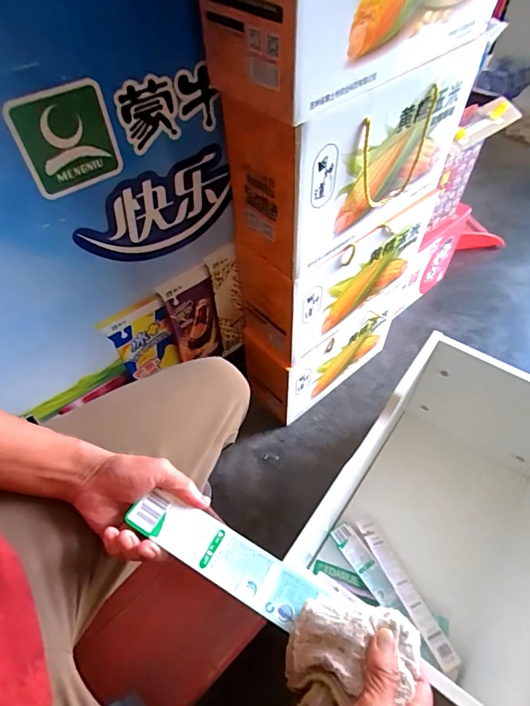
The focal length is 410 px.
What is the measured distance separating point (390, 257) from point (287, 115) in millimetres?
389

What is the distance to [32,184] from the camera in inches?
16.59

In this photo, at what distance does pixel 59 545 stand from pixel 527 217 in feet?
5.034

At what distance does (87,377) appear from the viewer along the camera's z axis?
626mm

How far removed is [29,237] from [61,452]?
0.245 meters

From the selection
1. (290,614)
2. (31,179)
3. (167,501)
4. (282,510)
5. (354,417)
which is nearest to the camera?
(290,614)

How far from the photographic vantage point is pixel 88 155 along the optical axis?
438 millimetres

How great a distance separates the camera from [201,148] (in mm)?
527

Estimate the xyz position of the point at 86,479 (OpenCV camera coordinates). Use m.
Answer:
(-0.159, 0.113, 0.366)

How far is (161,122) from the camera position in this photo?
18.51 inches

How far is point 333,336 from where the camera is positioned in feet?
2.588

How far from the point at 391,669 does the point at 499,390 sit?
556mm

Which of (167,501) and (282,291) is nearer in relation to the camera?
(167,501)

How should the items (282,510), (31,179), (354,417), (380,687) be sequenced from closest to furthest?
(380,687)
(31,179)
(282,510)
(354,417)

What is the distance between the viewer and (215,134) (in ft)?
1.725

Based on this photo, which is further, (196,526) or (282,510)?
(282,510)

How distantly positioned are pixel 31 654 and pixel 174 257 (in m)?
0.471

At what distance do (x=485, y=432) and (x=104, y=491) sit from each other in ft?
2.366

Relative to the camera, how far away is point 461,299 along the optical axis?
3.710 ft

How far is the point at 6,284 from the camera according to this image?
468 mm

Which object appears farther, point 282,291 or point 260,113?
point 282,291

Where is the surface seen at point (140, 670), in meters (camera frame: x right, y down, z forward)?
(-0.113, 0.290, 0.373)

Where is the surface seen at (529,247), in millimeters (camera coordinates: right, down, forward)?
(803, -322, 1243)
